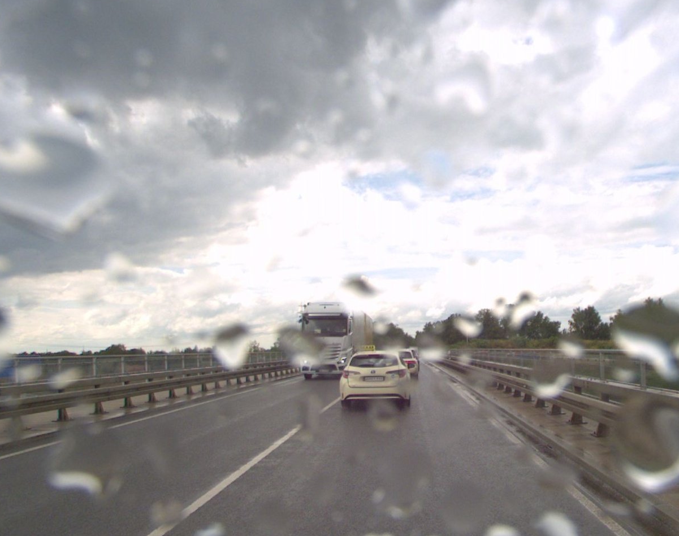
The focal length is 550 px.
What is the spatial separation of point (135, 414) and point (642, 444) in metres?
10.9

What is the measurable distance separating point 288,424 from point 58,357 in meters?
9.70

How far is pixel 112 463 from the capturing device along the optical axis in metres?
7.49

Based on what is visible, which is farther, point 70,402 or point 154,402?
point 154,402

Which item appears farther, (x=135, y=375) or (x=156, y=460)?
(x=135, y=375)

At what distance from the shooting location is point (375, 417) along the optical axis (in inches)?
447

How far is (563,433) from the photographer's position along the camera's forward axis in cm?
805

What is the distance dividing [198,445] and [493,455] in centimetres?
457

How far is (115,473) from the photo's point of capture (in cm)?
689

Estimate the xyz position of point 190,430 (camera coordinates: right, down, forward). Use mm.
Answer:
(-2721, 2996, 10240)

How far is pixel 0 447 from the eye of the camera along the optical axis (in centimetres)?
893

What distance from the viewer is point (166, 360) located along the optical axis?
2433 centimetres

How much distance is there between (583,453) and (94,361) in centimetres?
1678

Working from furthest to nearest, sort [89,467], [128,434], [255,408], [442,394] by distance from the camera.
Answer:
[442,394]
[255,408]
[128,434]
[89,467]

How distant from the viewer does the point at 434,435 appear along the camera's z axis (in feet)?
28.7

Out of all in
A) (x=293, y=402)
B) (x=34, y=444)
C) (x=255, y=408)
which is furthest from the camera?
(x=293, y=402)

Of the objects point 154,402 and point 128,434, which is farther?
point 154,402

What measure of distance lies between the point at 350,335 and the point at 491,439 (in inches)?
809

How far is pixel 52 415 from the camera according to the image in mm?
13147

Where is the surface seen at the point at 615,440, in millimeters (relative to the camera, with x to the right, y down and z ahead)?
(3945, 2396, 7181)

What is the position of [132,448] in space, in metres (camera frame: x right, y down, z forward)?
(-3.14, 2.76, 8.57)

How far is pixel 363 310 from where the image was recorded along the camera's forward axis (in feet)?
116

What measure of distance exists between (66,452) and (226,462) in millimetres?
2943
